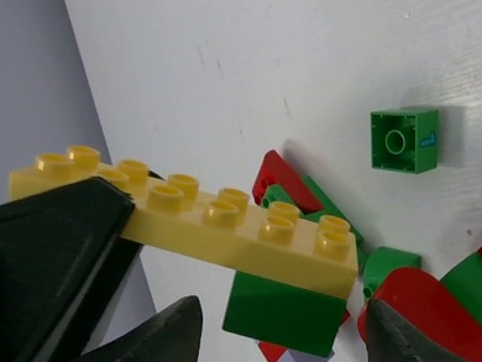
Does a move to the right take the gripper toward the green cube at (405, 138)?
Yes

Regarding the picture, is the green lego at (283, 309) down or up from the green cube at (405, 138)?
Down

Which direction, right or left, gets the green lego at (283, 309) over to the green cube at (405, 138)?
Right

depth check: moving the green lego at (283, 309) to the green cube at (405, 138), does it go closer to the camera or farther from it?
Farther

